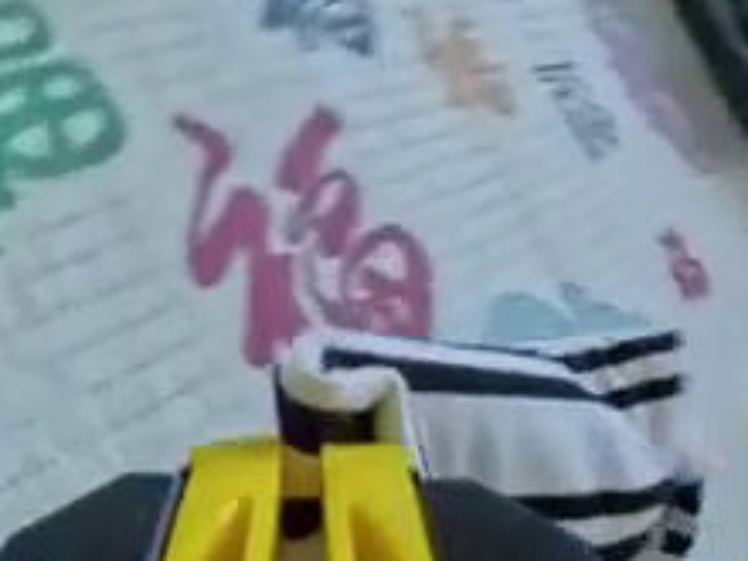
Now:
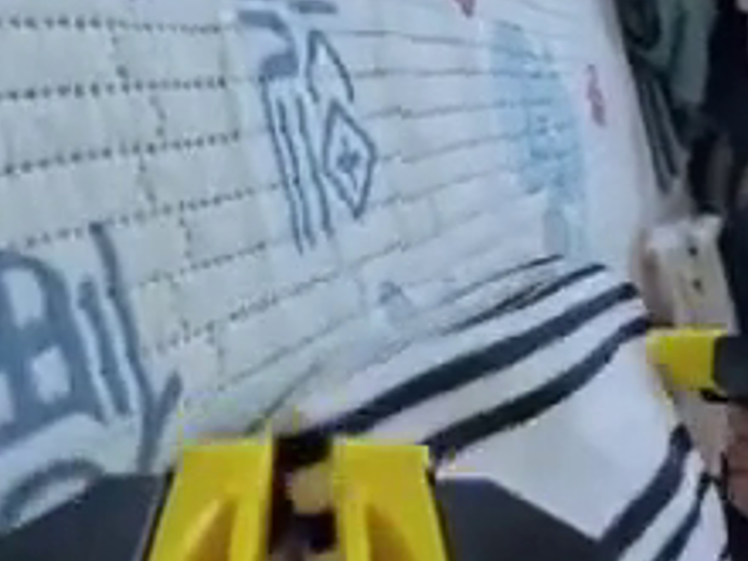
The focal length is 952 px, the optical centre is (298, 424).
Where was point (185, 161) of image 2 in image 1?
out of view
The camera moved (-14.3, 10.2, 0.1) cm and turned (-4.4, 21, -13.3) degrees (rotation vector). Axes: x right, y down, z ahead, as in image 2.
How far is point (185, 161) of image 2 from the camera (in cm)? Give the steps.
Match in image 1: out of view, so can't triangulate
Depth by eye ≈ 19.6 cm
